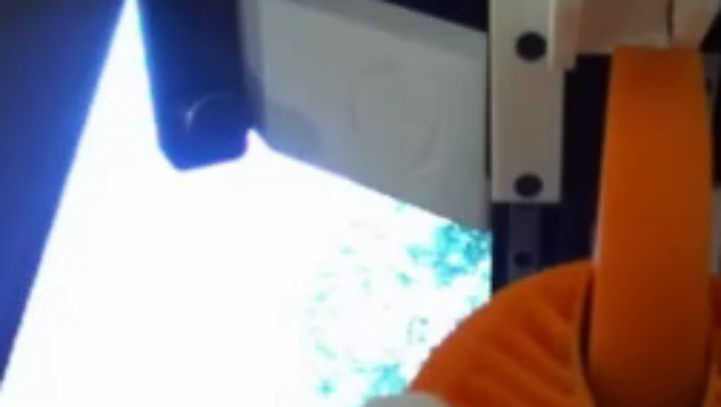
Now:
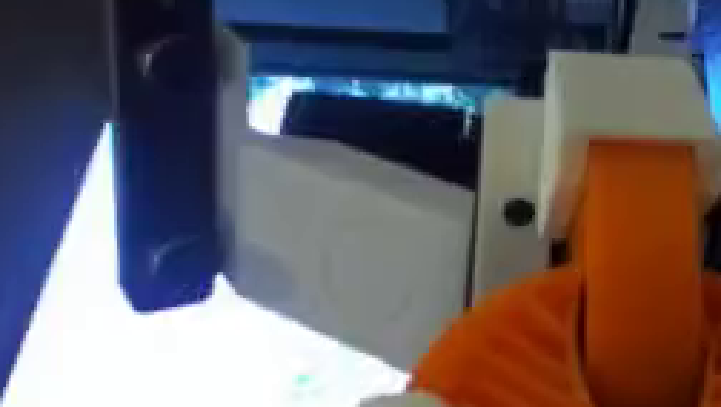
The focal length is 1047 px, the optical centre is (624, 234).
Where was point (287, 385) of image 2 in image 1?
[305, 293]
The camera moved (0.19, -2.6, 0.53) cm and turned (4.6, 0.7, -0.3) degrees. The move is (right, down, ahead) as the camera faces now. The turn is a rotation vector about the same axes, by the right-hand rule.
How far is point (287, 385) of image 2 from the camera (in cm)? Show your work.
Same point in image 1: (305, 293)
Lens distortion: small
Without the rotation = (305, 293) rotated by (-4.6, -0.7, 0.3) degrees = (288, 377)
Shift in y = 377 - 385 = -8 px, too small to triangulate
Depth ≈ 327.9 cm
